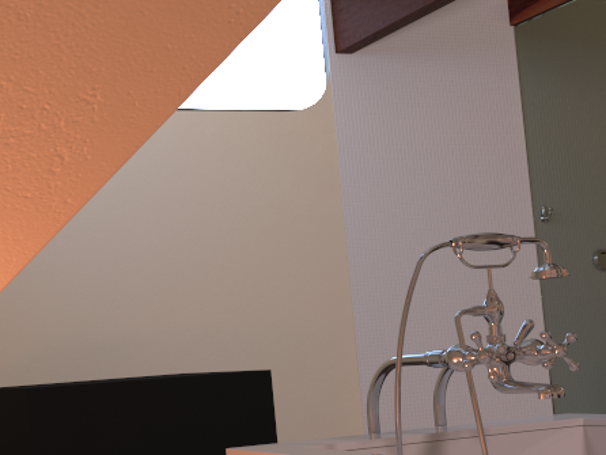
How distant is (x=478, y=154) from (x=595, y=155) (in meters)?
0.57

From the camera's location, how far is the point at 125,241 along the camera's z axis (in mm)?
5135

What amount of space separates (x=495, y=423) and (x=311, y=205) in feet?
10.5

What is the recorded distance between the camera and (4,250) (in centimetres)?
121

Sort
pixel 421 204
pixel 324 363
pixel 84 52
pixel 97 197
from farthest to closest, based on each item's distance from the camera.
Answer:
pixel 421 204, pixel 324 363, pixel 97 197, pixel 84 52

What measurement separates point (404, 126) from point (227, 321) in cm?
134

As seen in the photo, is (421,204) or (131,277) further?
(421,204)

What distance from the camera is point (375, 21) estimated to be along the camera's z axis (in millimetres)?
5472

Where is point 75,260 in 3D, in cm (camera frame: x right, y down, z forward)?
(-96, 13, 501)

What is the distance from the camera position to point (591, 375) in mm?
5814

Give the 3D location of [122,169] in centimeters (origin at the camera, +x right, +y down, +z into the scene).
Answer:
(-78, -25, 518)

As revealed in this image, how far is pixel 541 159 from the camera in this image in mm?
6107

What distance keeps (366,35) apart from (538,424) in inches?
133

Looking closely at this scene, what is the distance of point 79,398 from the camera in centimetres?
380

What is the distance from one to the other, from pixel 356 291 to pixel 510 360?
3.47 meters

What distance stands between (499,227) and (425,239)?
0.43m

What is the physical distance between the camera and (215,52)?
108 cm

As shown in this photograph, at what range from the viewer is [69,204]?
1.18 meters

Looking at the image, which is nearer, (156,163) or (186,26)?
(186,26)

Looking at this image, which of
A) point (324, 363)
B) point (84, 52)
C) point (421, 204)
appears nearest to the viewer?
point (84, 52)

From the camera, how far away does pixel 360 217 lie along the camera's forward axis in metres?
5.70

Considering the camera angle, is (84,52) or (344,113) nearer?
(84,52)

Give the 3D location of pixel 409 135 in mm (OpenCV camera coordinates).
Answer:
(500, -435, 5901)
